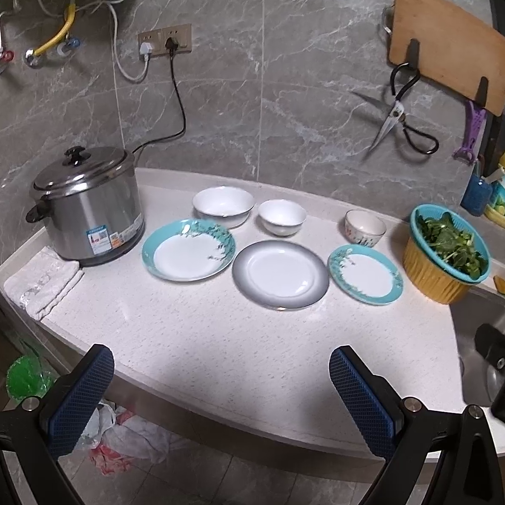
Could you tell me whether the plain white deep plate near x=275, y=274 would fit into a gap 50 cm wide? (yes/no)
yes
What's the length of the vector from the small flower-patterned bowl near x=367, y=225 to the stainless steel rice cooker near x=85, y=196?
approx. 68.9 cm
